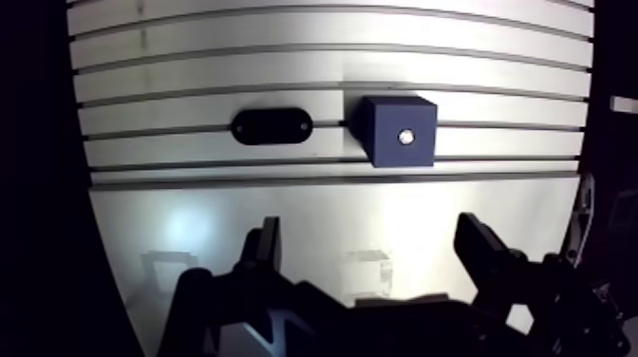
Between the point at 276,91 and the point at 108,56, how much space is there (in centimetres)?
24.1

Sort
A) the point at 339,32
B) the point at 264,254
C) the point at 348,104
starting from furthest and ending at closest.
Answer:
the point at 348,104 > the point at 339,32 > the point at 264,254

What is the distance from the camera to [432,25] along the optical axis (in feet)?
1.38

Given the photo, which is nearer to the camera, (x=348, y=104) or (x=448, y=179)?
(x=348, y=104)

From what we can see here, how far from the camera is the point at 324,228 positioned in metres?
0.52

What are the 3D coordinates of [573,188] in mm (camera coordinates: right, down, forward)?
(455, 11, 495)

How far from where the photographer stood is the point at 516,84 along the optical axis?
1.465ft

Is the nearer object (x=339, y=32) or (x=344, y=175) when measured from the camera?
(x=339, y=32)

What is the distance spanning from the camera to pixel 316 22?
1.376ft

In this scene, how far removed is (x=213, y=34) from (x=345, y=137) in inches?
8.55

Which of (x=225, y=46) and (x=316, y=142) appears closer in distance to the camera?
(x=225, y=46)

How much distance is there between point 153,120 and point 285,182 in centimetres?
20.1

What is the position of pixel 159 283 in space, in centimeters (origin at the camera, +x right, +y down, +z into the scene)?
(-23.8, 16.6, 54.9)

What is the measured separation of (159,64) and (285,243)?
0.31 m

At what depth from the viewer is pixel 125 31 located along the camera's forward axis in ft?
1.36

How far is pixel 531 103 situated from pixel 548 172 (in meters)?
0.12

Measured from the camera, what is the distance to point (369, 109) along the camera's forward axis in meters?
0.42

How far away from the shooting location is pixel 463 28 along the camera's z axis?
1.376 ft

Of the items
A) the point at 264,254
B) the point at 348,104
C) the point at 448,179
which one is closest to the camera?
the point at 264,254

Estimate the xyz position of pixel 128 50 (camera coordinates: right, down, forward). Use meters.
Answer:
(-0.236, -0.176, 0.424)

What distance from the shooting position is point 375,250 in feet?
1.75

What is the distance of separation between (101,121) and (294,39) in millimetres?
295

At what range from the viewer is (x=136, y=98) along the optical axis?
45.5cm
